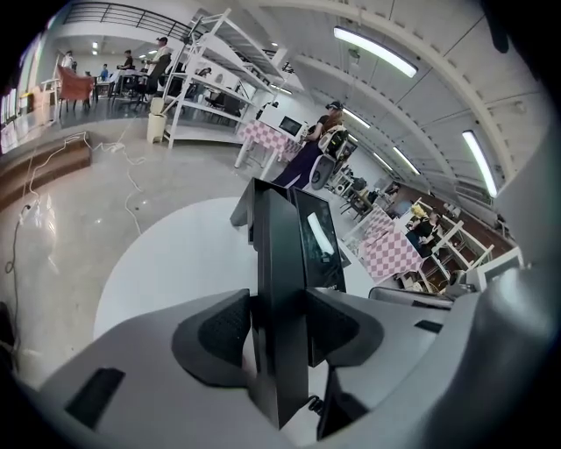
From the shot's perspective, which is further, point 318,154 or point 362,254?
point 318,154

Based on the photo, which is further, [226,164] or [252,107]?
[252,107]

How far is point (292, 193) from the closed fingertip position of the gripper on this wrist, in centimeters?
9.9

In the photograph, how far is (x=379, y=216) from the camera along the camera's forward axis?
1379mm

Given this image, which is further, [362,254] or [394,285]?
[394,285]

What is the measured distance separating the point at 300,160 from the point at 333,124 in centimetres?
59.6

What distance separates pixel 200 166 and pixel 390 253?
7.956ft

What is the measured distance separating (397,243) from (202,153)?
277.5 cm

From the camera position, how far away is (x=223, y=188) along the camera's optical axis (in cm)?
138.6

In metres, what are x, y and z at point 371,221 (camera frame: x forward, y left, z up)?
(1.480, -1.219, 0.059)

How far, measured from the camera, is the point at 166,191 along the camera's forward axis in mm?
940

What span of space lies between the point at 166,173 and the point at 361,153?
5.93 metres

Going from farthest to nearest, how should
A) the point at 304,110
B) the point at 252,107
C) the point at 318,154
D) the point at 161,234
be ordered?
1. the point at 304,110
2. the point at 252,107
3. the point at 318,154
4. the point at 161,234

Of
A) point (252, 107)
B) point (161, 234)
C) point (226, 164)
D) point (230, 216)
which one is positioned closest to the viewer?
point (161, 234)

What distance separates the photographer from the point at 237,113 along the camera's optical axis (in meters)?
2.68

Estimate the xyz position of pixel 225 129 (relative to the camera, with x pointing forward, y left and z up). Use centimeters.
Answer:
(263.2, 120.2, 231.5)

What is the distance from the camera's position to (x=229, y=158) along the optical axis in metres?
2.05

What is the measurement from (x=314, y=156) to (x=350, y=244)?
1.40m

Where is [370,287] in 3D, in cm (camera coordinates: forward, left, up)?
(28.4, -24.6, -16.0)

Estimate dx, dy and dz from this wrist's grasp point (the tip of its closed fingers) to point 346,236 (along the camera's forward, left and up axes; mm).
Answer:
(1884, -1140, -115)

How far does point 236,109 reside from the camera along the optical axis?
2535 millimetres

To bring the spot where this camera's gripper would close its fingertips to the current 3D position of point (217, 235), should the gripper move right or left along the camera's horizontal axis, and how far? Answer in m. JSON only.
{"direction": "left", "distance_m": 0.088}

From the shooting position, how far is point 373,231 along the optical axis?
4.098 feet

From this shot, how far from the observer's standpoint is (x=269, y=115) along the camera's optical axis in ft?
4.49

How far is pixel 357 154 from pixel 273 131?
462.7 centimetres

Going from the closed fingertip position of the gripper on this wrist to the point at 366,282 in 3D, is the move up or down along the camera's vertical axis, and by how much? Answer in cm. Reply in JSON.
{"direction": "down", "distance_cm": 9.5}

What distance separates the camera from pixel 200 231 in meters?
0.16
